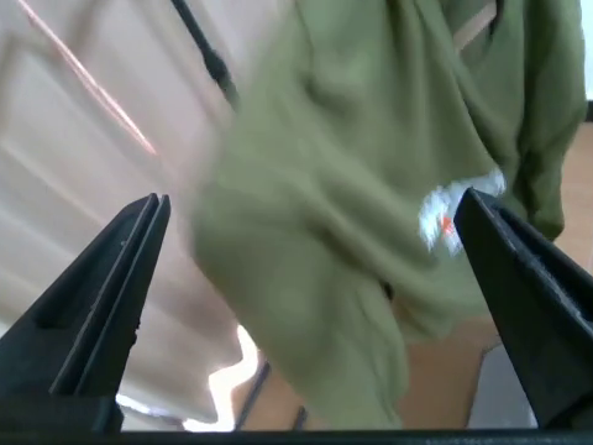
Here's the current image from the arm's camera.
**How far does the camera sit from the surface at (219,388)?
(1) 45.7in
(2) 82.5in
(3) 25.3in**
(1)

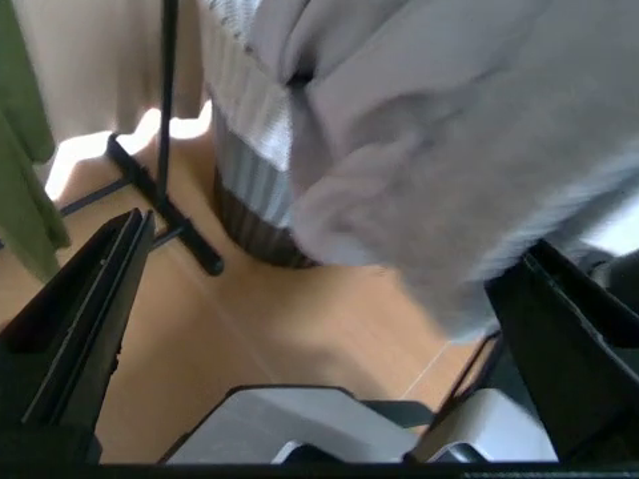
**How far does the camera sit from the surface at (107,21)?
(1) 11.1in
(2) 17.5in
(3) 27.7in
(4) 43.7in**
(3)

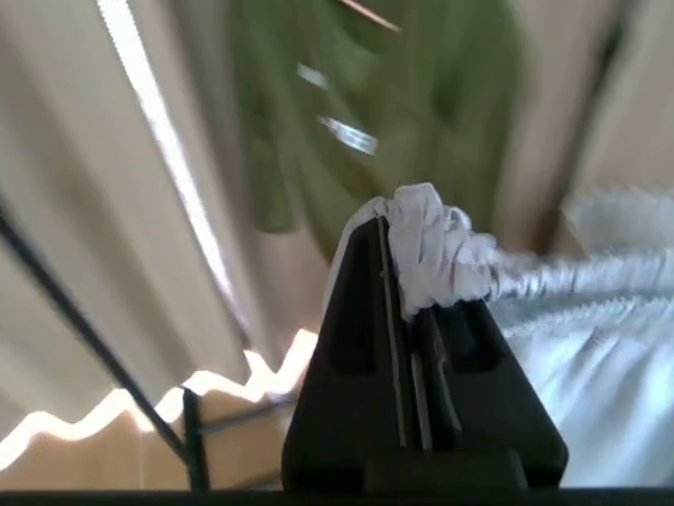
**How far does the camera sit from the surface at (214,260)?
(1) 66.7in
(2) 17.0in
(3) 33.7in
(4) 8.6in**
(3)

